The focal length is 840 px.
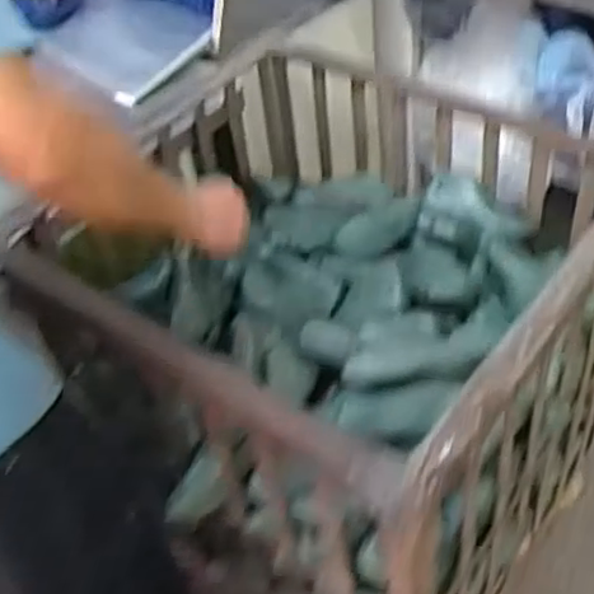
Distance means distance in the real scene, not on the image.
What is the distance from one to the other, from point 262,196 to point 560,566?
852 mm

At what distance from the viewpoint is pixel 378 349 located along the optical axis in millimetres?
1064

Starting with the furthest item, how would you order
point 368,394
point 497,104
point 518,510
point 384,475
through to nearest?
1. point 497,104
2. point 518,510
3. point 368,394
4. point 384,475

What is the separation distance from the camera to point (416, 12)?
165.9cm

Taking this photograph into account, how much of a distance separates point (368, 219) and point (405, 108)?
0.621 feet

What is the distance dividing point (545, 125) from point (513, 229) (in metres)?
0.537

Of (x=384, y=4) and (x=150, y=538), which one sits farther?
(x=384, y=4)

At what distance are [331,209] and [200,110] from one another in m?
0.278

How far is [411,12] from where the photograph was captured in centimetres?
165.5

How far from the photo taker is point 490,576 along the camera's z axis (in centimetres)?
117.3

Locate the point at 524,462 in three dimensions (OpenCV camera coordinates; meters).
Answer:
(0.291, 0.211, 1.050)

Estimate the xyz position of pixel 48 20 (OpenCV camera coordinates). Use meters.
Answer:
(-0.486, -0.543, 1.685)

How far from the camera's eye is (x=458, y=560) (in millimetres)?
1000

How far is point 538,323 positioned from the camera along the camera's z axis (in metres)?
0.878

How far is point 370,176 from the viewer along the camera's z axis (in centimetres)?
148.4

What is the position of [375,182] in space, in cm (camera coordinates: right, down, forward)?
(14.2, -20.4, 148.4)

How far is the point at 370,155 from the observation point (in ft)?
4.802

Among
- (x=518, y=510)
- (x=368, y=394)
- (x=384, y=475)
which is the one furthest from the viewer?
(x=518, y=510)

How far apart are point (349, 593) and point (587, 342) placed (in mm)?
452

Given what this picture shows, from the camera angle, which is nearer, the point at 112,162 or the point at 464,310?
the point at 112,162

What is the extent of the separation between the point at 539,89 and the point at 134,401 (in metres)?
1.112

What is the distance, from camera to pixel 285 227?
1443 mm
